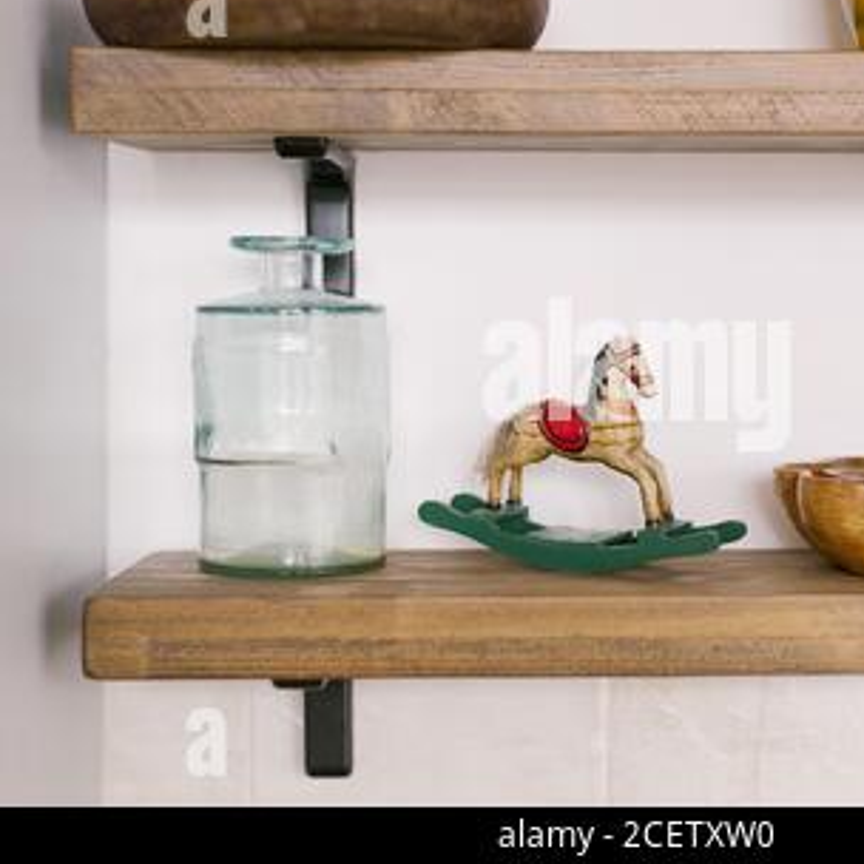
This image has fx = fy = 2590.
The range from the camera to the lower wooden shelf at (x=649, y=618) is 1.70 m.
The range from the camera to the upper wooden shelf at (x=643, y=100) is 1.68 m.
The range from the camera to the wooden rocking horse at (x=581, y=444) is 1.80 m.
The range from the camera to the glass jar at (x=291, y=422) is 1.83 m.
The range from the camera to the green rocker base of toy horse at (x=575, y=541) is 1.78 m.
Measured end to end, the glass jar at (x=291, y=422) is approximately 0.24 m.
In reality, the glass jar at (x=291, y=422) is 0.13 m wide.
